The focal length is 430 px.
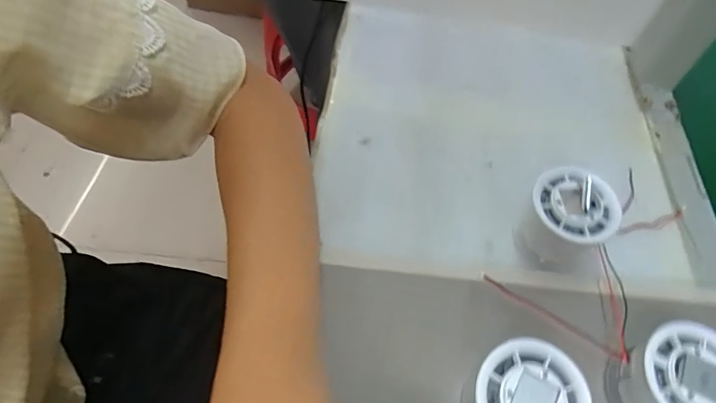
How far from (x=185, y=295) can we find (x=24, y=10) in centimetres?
31.5

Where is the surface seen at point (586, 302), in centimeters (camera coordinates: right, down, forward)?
(16.1, 7.2, 28.3)

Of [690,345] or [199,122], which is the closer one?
[690,345]

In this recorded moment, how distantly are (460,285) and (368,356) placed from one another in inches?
3.10

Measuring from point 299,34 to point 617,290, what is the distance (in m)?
0.781

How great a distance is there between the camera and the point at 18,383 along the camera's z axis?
25.5cm

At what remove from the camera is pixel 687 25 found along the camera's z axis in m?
0.351

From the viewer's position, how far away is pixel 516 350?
21.8cm

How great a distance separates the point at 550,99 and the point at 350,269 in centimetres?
33.6

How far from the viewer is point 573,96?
460mm

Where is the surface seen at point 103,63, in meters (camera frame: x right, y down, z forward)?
(-0.129, -0.071, 0.237)

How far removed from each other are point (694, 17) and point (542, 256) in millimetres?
261

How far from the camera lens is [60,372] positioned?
359mm

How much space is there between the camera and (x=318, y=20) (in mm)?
823

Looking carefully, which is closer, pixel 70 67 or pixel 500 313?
pixel 70 67

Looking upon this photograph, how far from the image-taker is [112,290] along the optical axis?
1.471 feet

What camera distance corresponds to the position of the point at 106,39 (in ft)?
0.767

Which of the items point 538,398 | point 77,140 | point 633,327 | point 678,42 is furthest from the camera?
point 678,42

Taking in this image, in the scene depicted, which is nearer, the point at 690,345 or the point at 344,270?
the point at 690,345

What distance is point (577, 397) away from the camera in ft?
0.670

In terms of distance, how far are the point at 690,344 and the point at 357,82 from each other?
1.091 feet

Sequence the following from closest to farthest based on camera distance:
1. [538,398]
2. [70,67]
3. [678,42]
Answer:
[538,398] < [70,67] < [678,42]

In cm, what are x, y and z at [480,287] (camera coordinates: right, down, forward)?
(8.5, 5.9, 28.5)
